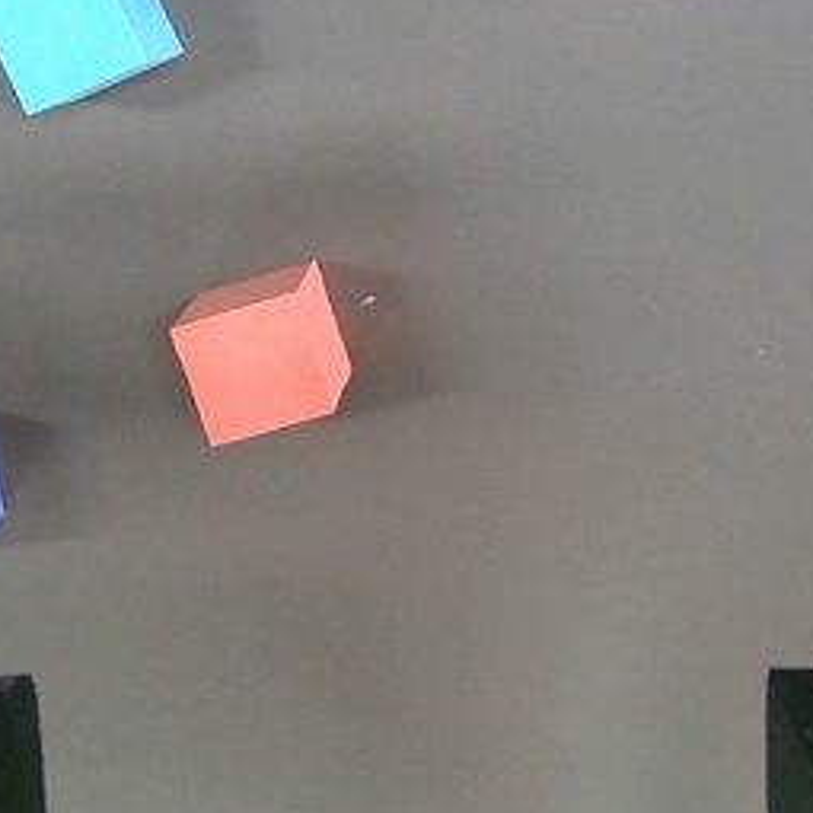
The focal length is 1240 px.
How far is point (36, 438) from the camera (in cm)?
62.9
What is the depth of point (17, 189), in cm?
60.2
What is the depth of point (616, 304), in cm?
60.9
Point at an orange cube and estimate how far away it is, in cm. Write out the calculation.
Position in the image: (263, 349)
Endpoints: (241, 281), (283, 428)
Apparent size = sqrt((283 - 241)^2 + (428 - 281)^2) = 153 px
Actual size: about 7.2 cm
Distance from the camera = focal length * actual size / apparent size = 1240 * 7.2 / 153 = 58.4 cm
